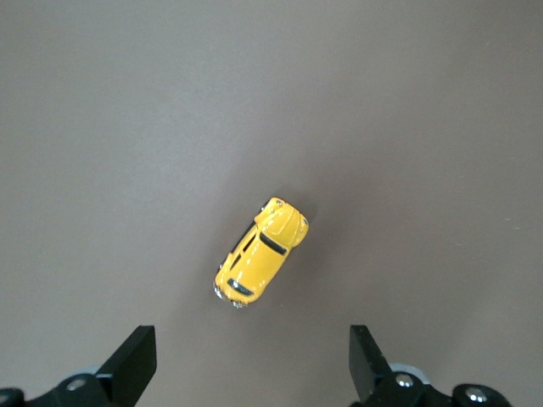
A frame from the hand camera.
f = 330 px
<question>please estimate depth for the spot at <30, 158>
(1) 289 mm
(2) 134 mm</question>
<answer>1</answer>
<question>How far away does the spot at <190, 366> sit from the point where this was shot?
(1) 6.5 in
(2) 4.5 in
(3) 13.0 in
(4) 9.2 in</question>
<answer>3</answer>
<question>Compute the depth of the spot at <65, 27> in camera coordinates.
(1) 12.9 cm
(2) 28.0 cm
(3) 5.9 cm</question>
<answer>2</answer>
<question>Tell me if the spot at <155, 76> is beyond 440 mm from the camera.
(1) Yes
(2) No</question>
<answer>2</answer>
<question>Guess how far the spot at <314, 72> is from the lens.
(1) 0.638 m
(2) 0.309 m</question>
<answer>2</answer>
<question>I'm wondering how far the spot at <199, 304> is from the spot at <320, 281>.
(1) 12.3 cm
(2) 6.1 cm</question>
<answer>1</answer>
